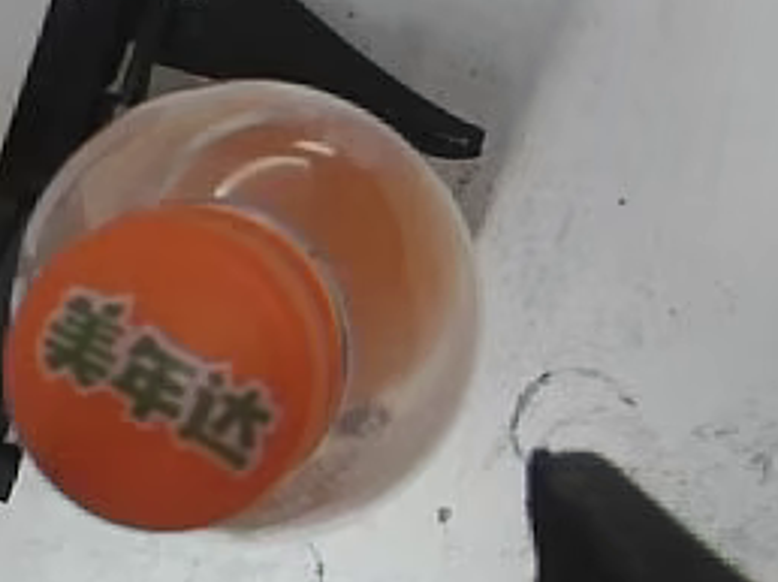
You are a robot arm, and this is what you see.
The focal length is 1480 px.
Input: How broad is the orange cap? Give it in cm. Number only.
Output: 3.2
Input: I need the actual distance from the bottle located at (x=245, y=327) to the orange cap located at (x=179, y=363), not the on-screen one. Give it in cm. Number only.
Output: 0.7
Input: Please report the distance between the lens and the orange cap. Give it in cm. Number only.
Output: 13.6
